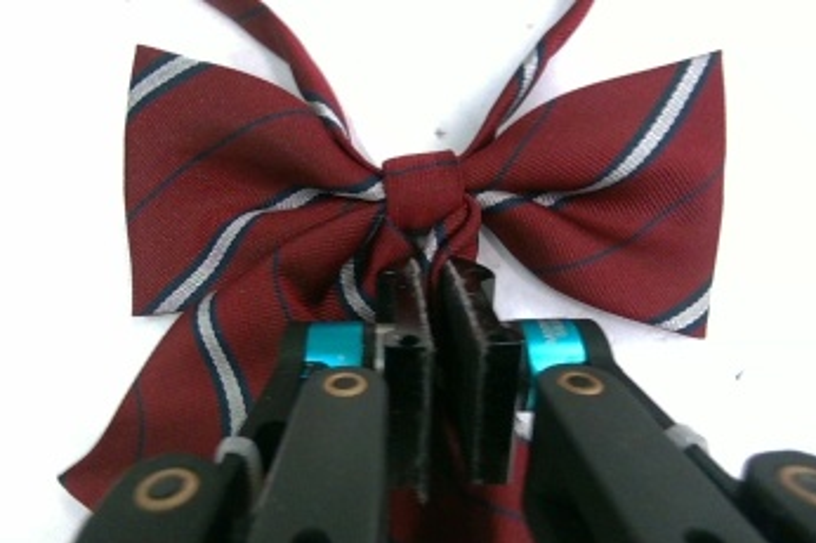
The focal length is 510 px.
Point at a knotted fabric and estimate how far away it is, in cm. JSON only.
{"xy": [272, 220], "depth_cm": 9.7}
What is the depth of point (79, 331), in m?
0.115
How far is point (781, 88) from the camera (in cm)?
11.8
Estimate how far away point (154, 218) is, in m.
0.114
